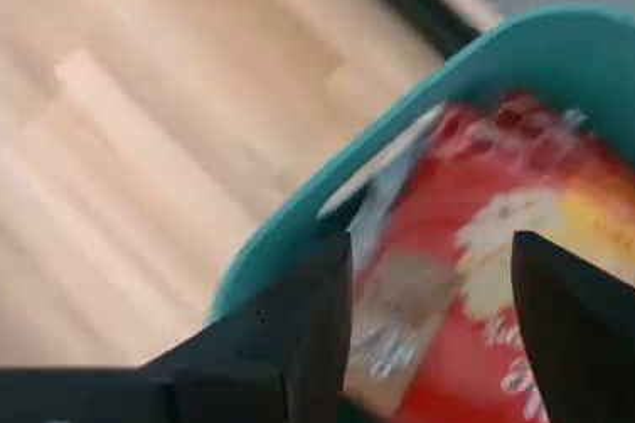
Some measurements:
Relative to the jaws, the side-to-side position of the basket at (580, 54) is 5.8 centimetres to the right.
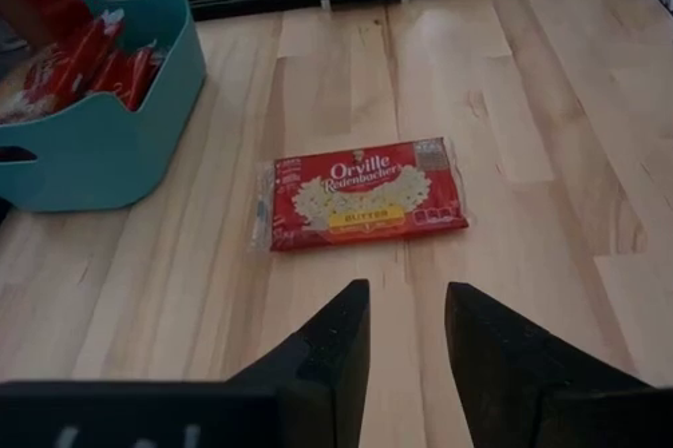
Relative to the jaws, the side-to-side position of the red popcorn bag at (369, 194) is 1.5 centimetres to the left.
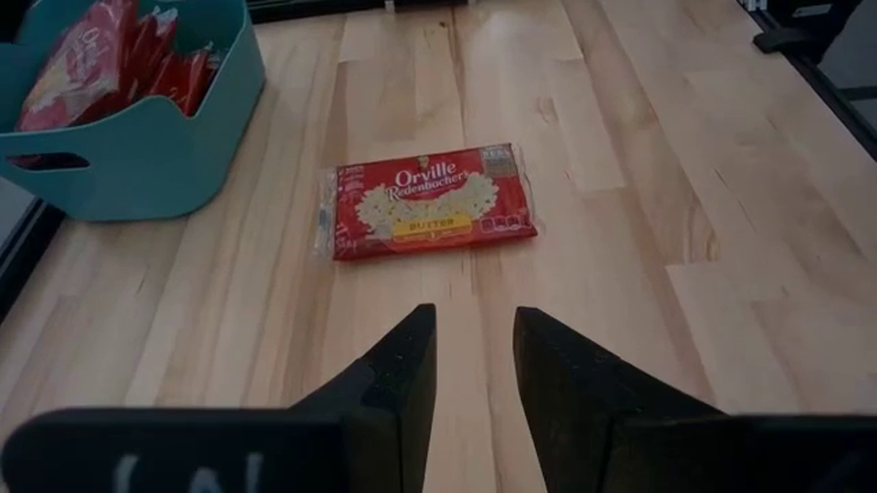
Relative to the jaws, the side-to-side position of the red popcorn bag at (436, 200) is 1.5 centimetres to the left.
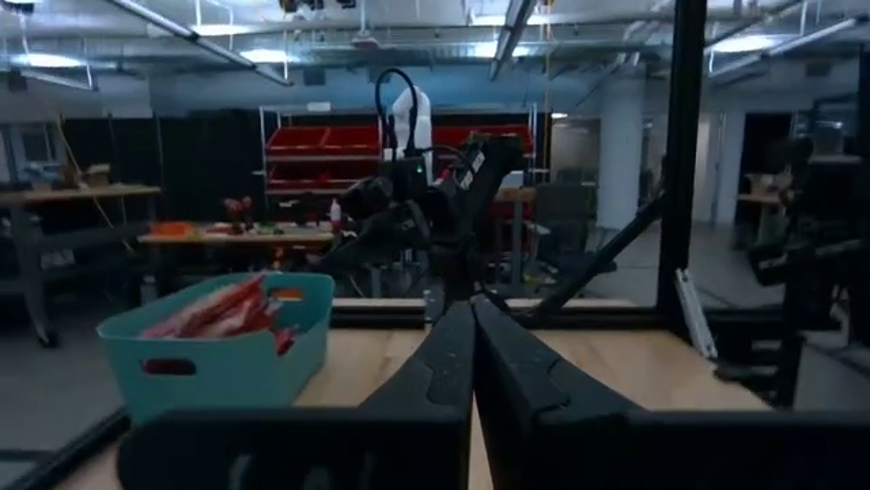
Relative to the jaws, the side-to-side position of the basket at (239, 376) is 20.6 centimetres to the left.
